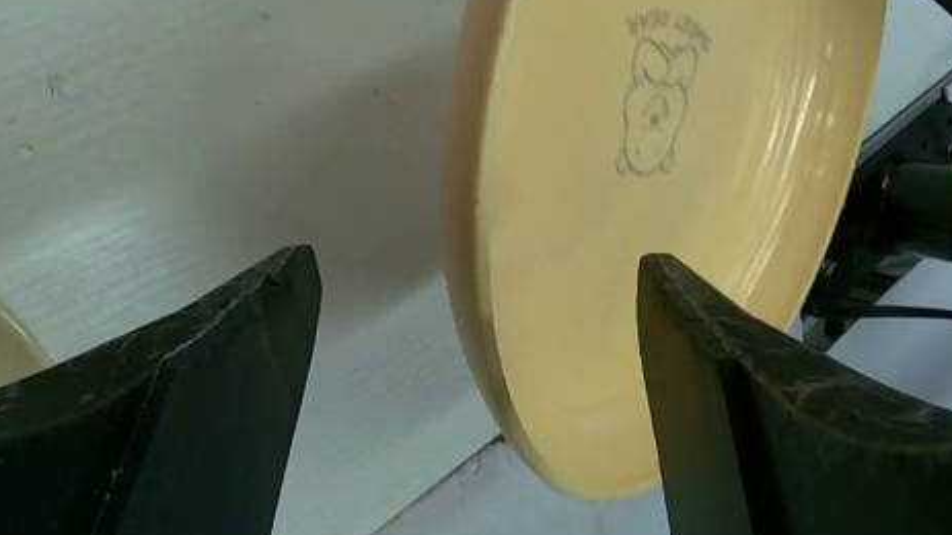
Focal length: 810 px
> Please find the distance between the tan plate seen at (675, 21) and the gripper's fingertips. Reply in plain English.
From the end effector fingertips to the tan plate seen at (675, 21) it is 0.099 m.
